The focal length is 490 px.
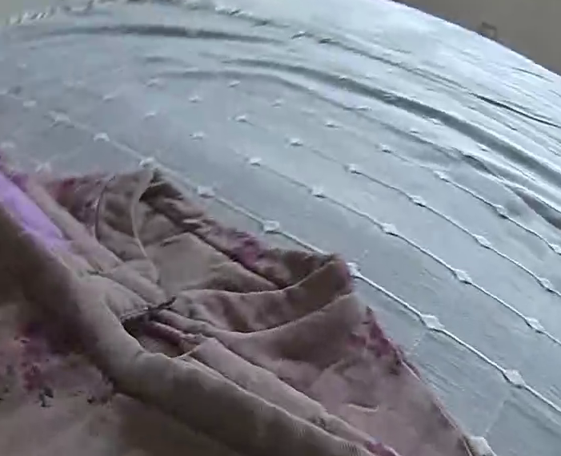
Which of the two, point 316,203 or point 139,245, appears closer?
point 139,245

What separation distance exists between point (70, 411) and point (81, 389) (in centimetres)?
1.3

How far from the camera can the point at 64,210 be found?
0.340 meters

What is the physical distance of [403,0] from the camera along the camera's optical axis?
7.271 ft

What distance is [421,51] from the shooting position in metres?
0.930

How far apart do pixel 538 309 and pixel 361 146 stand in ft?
0.853

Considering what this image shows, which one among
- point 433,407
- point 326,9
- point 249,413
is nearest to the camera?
point 249,413

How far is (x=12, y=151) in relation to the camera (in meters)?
0.463

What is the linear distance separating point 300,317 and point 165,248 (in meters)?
0.107

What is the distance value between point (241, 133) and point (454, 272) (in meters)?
0.264

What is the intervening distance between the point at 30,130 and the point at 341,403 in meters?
0.451

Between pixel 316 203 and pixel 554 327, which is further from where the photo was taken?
pixel 316 203

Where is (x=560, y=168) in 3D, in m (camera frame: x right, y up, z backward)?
(0.393, 0.104, -0.621)

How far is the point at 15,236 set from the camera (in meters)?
0.269

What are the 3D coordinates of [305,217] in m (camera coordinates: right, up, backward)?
(0.021, 0.009, -0.421)

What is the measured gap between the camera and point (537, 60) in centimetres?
196.6

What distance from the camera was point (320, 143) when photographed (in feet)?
1.748

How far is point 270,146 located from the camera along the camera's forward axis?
512 mm

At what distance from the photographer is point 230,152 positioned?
490mm

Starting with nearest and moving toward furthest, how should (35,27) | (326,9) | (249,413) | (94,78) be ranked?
(249,413), (94,78), (35,27), (326,9)

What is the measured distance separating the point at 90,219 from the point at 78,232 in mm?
23

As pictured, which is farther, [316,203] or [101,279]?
[316,203]

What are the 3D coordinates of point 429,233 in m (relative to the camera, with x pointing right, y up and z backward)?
(0.134, -0.001, -0.434)
